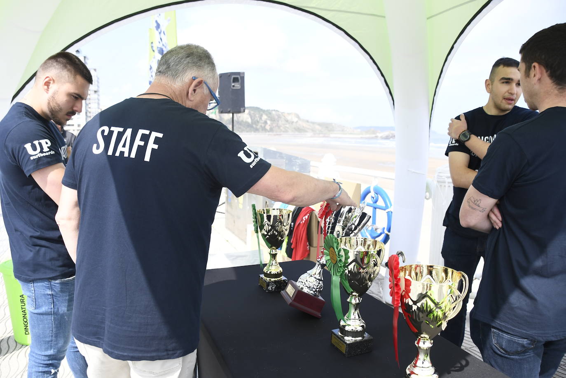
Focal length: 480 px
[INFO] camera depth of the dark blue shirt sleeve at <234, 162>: 1.39 m
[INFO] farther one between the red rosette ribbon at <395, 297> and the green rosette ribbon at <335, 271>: The green rosette ribbon
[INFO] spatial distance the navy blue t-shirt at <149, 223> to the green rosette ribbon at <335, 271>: 0.59 m
